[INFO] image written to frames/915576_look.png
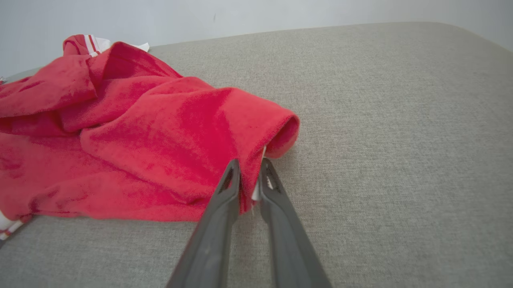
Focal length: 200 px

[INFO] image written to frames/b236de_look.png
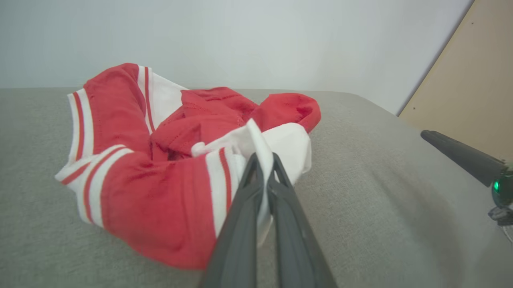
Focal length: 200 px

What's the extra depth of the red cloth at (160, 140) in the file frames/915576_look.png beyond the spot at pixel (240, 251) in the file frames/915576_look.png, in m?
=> 0.03 m
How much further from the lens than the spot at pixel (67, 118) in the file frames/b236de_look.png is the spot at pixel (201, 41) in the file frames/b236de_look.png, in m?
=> 0.28 m
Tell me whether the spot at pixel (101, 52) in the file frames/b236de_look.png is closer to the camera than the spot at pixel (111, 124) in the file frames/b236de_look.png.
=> no
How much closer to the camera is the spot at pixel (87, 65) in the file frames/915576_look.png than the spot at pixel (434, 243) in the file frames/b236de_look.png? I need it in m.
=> 0.07 m
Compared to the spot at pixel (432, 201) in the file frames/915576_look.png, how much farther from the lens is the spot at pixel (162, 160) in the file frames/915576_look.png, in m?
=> 0.03 m
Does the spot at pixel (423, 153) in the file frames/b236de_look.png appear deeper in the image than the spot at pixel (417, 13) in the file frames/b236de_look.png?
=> no
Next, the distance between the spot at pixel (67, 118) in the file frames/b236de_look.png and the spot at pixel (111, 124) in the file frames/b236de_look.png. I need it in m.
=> 0.15 m
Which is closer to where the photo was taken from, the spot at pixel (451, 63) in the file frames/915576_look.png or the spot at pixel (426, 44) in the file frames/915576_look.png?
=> the spot at pixel (451, 63) in the file frames/915576_look.png
